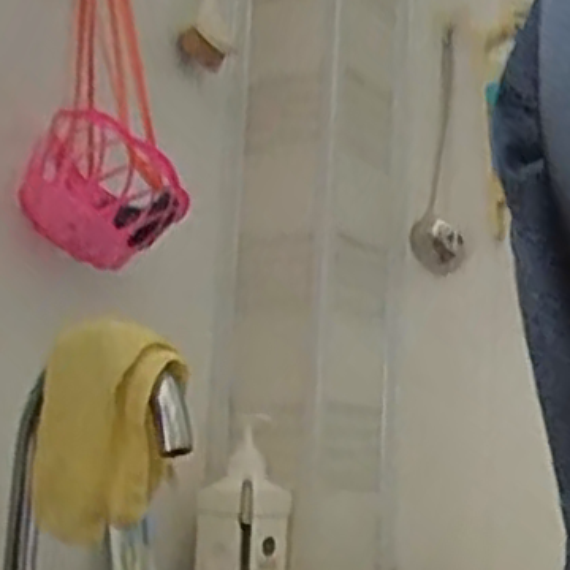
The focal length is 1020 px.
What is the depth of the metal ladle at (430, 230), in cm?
136.9
